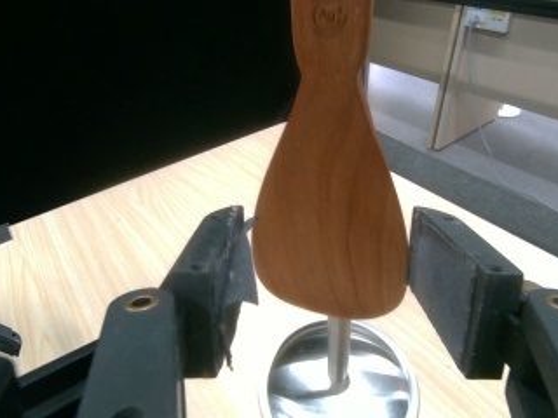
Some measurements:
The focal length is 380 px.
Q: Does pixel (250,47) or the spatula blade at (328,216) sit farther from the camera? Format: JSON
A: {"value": "pixel (250,47)"}
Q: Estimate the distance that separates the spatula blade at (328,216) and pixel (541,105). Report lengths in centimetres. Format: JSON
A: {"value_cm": 193.9}
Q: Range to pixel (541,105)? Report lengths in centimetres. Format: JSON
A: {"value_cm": 164.1}
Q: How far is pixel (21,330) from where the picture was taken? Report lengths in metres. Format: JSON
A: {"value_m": 0.427}
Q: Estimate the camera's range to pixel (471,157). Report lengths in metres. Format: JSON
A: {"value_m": 2.132}
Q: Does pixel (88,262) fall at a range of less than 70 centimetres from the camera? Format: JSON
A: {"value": true}
